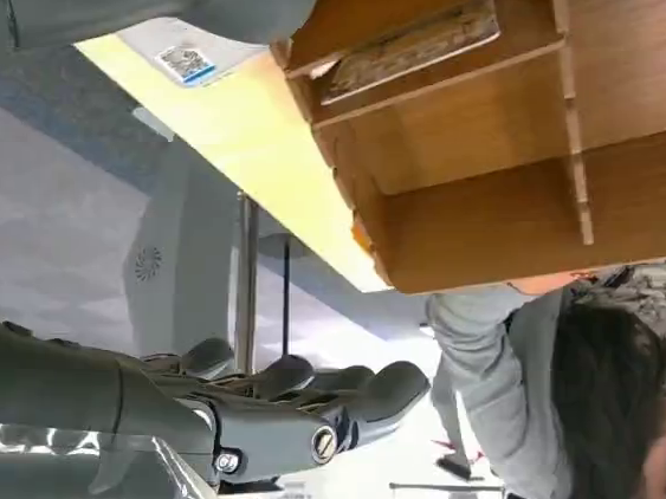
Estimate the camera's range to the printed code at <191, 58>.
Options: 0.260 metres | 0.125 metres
0.260 metres
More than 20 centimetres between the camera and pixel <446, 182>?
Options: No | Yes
Yes
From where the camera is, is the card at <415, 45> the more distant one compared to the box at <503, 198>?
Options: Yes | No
No
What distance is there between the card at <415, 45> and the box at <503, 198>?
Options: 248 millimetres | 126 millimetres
126 millimetres
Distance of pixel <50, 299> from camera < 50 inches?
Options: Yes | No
No
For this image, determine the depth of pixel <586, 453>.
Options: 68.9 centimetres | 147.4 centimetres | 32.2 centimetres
68.9 centimetres
